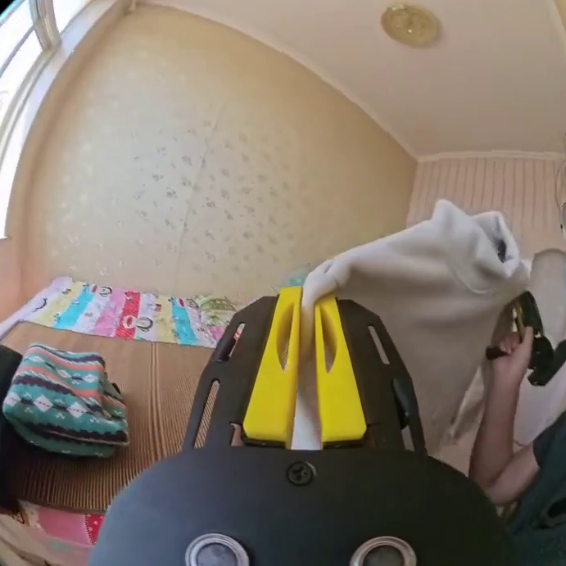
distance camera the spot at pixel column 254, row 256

Close to 217.7 cm.

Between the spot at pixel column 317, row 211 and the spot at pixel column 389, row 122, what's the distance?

Straight line: 172.2 cm.

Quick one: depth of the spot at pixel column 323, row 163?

225.8 cm from the camera.

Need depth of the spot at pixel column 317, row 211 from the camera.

Approximately 237.7 cm.

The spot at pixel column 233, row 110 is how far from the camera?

170.7 cm, roughly.

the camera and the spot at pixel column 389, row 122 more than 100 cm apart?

yes

